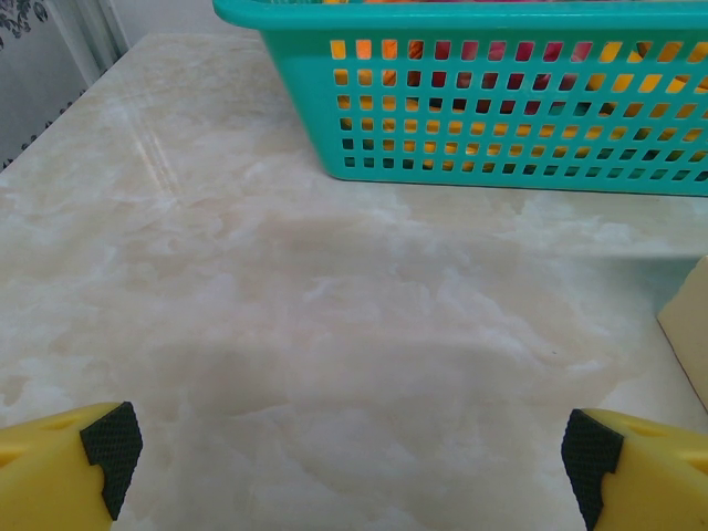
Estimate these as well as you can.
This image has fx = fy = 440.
> At what distance from the camera does the surface at <664, 90> appear (cm)?
17.5 cm
> At what distance from the camera does the surface at <418, 194> appear (cm)?
24.9 cm
> At what distance from the camera does the surface at <482, 233> appear (cm)?
22.6 cm
> At what distance from the camera does the surface at <499, 50> appear (cm)?
16.8 cm
> At what distance from the camera does the surface at <333, 516> appear (cm)?
14.4 cm
> At what distance from the camera does the surface at <235, 207> appear (cm)?
25.0 cm
> Tell me how far into the scene the surface at <306, 27> sits, measured from the camera. [cm]
16.2 cm
